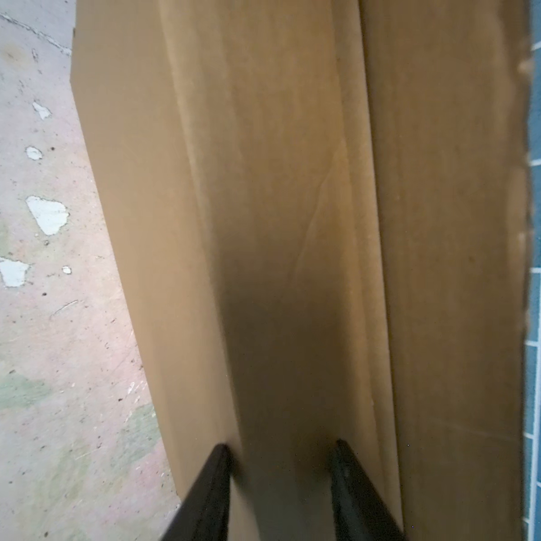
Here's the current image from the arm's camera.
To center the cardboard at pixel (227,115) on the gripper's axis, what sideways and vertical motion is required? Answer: Left: 0.009 m, up: 0.088 m
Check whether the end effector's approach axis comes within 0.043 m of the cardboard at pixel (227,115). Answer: Nope
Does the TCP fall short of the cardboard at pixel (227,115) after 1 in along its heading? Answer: Nope
